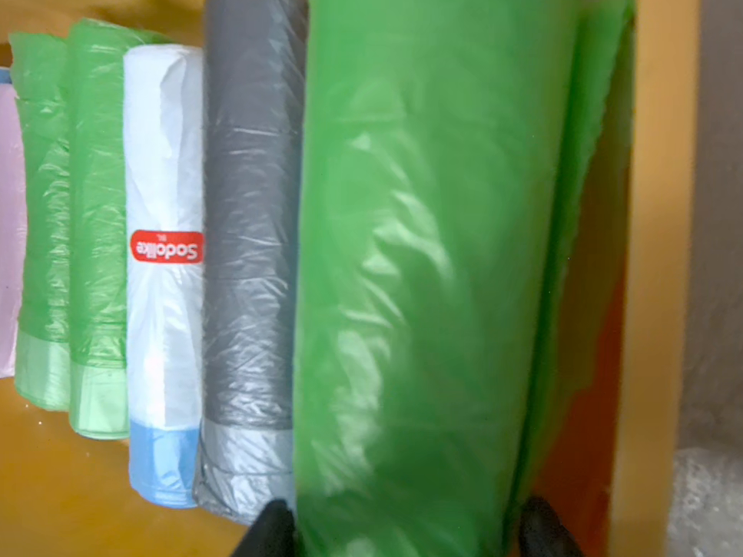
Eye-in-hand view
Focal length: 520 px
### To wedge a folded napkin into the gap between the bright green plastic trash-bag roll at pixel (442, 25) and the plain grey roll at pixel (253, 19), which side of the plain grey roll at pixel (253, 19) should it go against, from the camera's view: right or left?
right

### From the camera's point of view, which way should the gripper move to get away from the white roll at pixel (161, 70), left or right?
right

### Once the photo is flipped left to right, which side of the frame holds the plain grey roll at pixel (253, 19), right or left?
right

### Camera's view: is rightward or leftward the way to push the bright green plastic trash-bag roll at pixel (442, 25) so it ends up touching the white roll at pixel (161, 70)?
leftward

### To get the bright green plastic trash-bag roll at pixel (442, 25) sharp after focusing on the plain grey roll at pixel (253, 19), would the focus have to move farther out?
no

